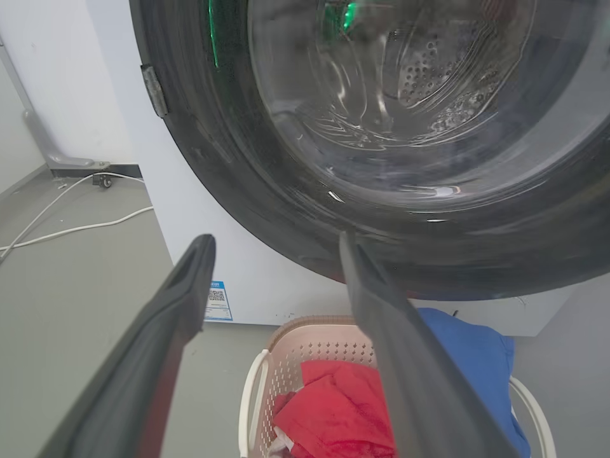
Measured from the camera, the spot at (x=550, y=28) is 28.4 centimeters away.
Of the spot at (x=316, y=123) and the spot at (x=7, y=77), the one farther from the camera is the spot at (x=7, y=77).
From the spot at (x=483, y=28) to the spot at (x=185, y=383) it is 62.7 centimeters.
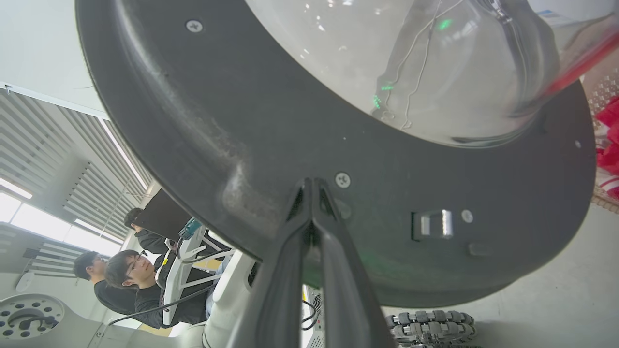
Measured from the camera, the spot at (x=553, y=318) is 39.1 centimeters away.
Of the spot at (x=494, y=300) and the spot at (x=541, y=294), the one farther from the camera is the spot at (x=494, y=300).
From the spot at (x=553, y=318) to the spot at (x=494, y=300) it is 11.4 centimeters.
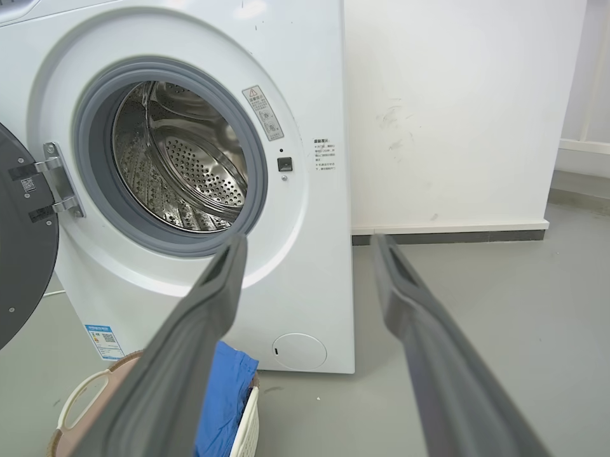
Measured from the camera, the spot at (x=345, y=252) is 52.4 centimeters away.
Of the spot at (x=38, y=95) and the spot at (x=189, y=212), the one farther from the camera is the spot at (x=189, y=212).
From the spot at (x=345, y=252) to the spot at (x=291, y=187) it is 14.0 centimeters.
